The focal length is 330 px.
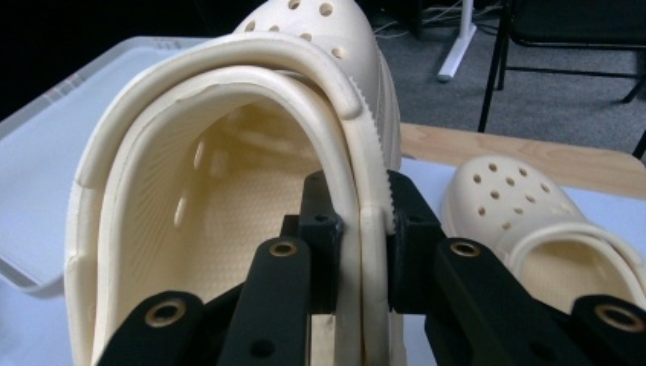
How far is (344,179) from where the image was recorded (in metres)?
0.08

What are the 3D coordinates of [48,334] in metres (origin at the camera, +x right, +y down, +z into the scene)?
(-0.295, 0.163, 0.354)

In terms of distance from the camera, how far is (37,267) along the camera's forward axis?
1.354 ft

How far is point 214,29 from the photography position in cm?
139.5

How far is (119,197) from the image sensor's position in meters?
0.10

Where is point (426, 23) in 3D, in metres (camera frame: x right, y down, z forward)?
(0.580, -0.892, 1.845)

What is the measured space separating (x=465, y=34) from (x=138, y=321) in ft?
6.29

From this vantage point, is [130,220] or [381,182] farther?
[130,220]

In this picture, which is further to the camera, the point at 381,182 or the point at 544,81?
the point at 544,81

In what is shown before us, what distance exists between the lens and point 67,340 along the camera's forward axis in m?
0.34

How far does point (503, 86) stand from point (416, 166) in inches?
48.81

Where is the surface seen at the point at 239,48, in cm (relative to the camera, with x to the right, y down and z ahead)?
(-2.3, -3.7, 9.1)

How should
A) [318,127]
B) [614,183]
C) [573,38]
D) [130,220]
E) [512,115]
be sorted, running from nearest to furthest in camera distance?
[318,127], [130,220], [614,183], [573,38], [512,115]

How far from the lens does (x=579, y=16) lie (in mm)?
868

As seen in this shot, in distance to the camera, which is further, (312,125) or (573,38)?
(573,38)

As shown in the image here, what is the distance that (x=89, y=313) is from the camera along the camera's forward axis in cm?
10.3

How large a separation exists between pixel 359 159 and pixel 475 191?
232 mm

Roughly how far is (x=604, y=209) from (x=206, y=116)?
370 millimetres

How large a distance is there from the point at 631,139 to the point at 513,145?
3.419 ft

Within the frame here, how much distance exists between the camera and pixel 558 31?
851mm

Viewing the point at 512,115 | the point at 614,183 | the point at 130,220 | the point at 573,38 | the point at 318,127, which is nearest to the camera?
the point at 318,127

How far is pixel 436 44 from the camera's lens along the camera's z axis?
5.684ft

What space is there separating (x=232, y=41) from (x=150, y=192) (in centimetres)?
5.9
